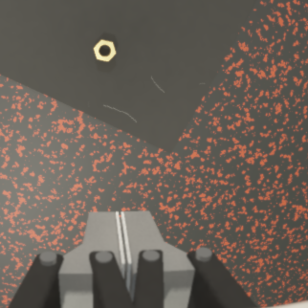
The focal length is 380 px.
- Seen from the camera, which is farther off, pixel [300, 113] or the nut at [107, 56]?
- pixel [300, 113]
- How far from the camera would you say pixel [125, 138] is?
- 34.0 cm
- What's the z-distance of pixel [201, 187] from the camera?
- 37.4 cm
- I'd like to know the distance between pixel [181, 214] and the nut at [107, 56].
- 17.7 cm
